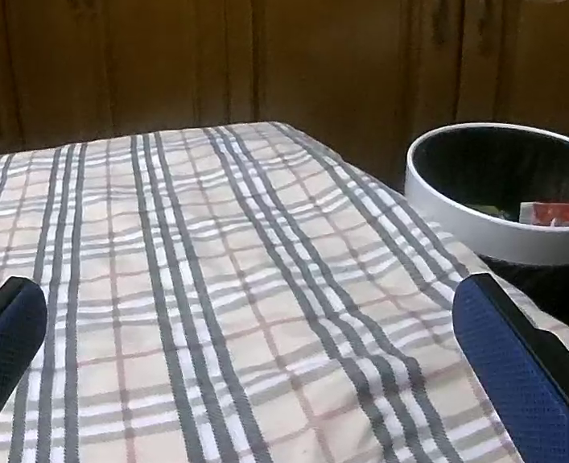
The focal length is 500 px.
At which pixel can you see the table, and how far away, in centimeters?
(187, 252), 32.6 centimeters

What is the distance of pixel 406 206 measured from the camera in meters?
0.352

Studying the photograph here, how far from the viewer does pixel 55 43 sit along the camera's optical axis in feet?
3.908

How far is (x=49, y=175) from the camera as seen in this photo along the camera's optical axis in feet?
1.363

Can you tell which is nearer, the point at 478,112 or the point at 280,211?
the point at 280,211

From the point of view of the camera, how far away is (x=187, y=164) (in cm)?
43.8

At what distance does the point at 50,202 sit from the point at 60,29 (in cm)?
101.8

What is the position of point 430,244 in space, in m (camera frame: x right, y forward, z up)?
(0.096, 0.319, -0.011)

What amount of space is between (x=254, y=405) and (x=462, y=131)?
343mm

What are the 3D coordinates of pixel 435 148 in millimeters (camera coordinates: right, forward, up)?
(140, 438, 72)

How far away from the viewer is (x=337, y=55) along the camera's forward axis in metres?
0.805

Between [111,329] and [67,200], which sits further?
[67,200]

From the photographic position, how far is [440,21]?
0.686 meters

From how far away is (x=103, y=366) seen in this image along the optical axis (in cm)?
23.5

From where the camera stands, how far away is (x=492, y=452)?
0.191 m

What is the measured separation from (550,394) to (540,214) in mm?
399

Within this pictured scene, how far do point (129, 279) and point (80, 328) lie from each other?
5.3cm

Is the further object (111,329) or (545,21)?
(545,21)
